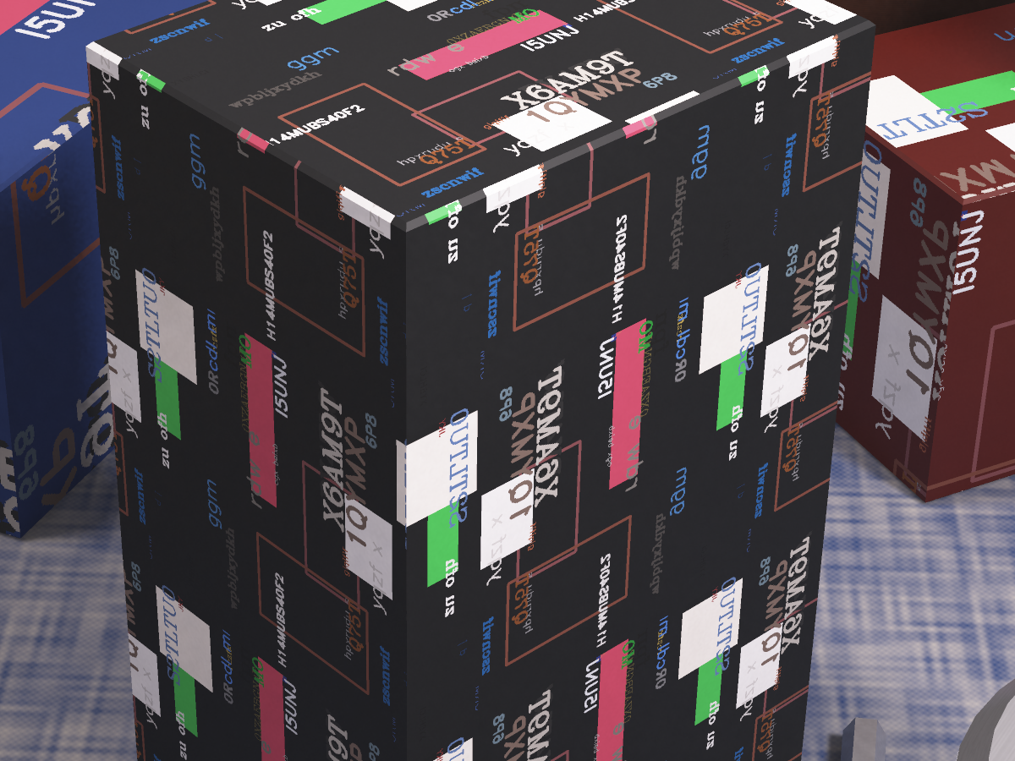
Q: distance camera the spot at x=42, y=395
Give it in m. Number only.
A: 0.553
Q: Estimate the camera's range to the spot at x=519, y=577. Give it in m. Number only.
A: 0.401
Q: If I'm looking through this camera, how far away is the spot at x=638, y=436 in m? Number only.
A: 0.406
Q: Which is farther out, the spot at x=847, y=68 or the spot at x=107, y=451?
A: spot at x=107, y=451
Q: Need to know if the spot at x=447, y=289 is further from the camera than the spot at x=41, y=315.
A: no
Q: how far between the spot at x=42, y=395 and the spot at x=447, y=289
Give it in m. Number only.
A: 0.210
